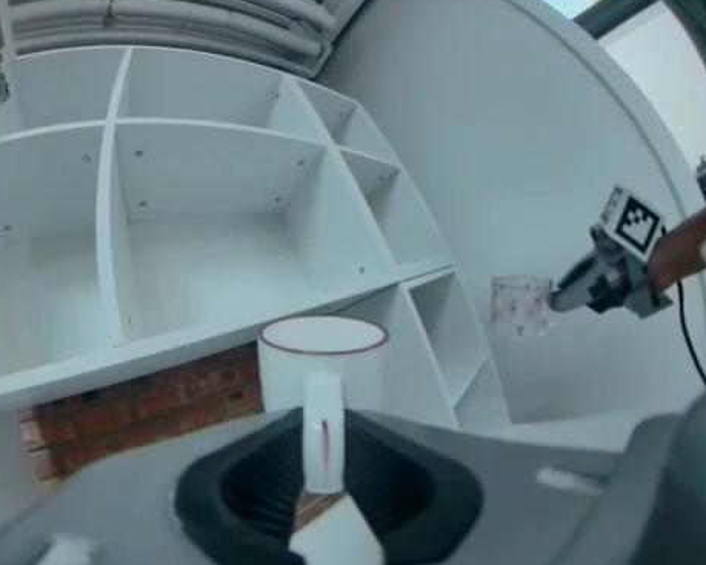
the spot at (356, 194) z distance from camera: 44.5 cm
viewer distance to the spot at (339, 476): 8.7 cm
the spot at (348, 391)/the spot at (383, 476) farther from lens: the spot at (348, 391)
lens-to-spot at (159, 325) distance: 32.9 cm
